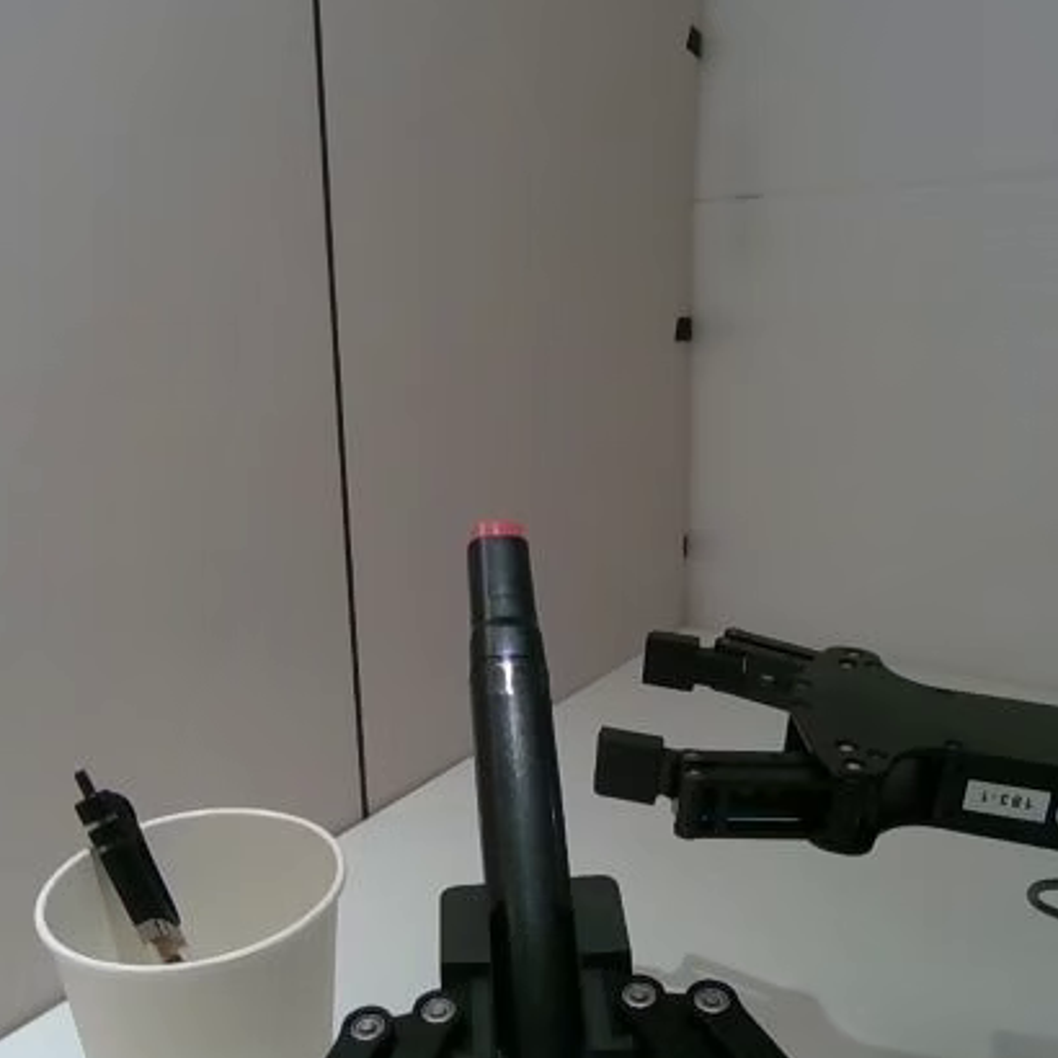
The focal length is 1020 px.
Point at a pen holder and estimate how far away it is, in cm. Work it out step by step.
Pixel: (205, 1048)
Opposite edges: (83, 1049), (335, 964)
Span in pixels = √((335 - 83)² + (1049 - 964)²) = 266 px
True span ≈ 7.2 cm
Distance = focal length · true span / span in pixels = 1020 · 7.2 / 266 = 27.6 cm
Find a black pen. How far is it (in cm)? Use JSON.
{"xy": [107, 811], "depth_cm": 31.7}
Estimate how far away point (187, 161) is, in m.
0.42
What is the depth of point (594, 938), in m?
0.16
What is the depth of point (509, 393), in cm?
62.2
